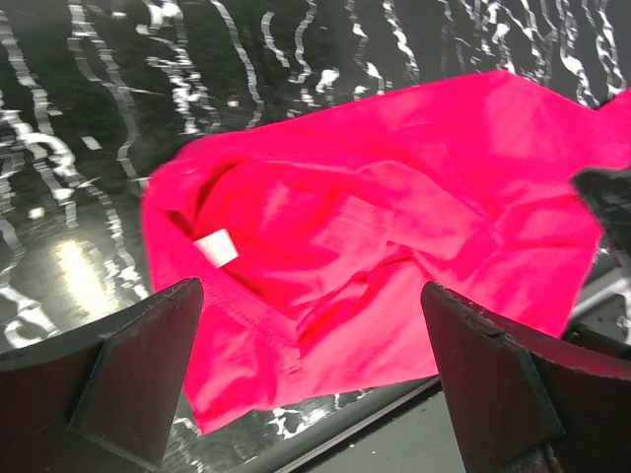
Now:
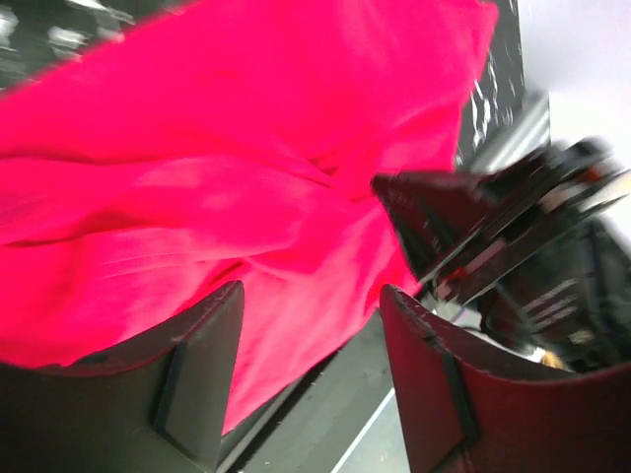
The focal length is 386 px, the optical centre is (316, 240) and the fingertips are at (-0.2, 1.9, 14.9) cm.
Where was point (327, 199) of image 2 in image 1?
[486, 230]
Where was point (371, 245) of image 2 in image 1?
[509, 289]
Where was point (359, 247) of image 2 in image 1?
[498, 287]
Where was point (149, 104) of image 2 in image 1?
[388, 132]
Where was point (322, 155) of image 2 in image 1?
[488, 200]
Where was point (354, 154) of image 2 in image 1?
[512, 207]
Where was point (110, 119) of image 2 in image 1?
[366, 134]
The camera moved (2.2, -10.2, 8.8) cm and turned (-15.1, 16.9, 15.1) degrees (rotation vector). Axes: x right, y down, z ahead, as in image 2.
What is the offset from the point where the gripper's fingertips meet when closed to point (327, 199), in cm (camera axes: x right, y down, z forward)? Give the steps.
Match in image 1: (486, 230)
Lens distortion: small
With the camera's turn undone = (486, 230) rotated by (15.1, -16.9, -15.1) degrees = (347, 101)
Disparity in y = 101 − 199 = -98 px
Pixels from centre = 101 − 240 = -139 px
Depth = (focal length × move down − pixels from centre × move ahead) ÷ disparity = (386 × (-10.2) − (-139) × 8.8) ÷ (-98) = (-3937.2 − (-1223.2)) ÷ (-98) = -2714 ÷ (-98) = 27.7 cm
Right of the camera = (x − centre x) × depth ÷ focal length = (327 − 316) × 27.7 ÷ 386 = 0.8 cm
Down from the camera = (y − centre y) × depth ÷ focal length = (199 − 240) × 27.7 ÷ 386 = -2.9 cm
Offset = (right, down, depth) − fingertips = (0.8, -2.9, 27.7) − (-0.2, 1.9, 14.9) = (1.0, -4.8, 12.8) cm
Between the fingers? no
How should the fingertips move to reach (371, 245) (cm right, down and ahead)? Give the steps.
Match in image 1: (509, 289)
Lens distortion: small
With the camera's turn undone = (509, 289) rotated by (15.1, -16.9, -15.1) degrees = (377, 153)
Disparity in y = 153 − 245 = -92 px
Pixels from centre = 153 − 240 = -87 px
Depth = (focal length × move down − pixels from centre × move ahead) ÷ disparity = (386 × (-10.2) − (-87) × 8.8) ÷ (-92) = (-3937.2 − (-765.6)) ÷ (-92) = -3171.6 ÷ (-92) = 34.5 cm
Right of the camera = (x − centre x) × depth ÷ focal length = (371 − 316) × 34.5 ÷ 386 = 4.9 cm
Down from the camera = (y − centre y) × depth ÷ focal length = (245 − 240) × 34.5 ÷ 386 = 0.4 cm
Offset = (right, down, depth) − fingertips = (4.9, 0.4, 34.5) − (-0.2, 1.9, 14.9) = (5.1, -1.5, 19.6) cm
Between the fingers? no
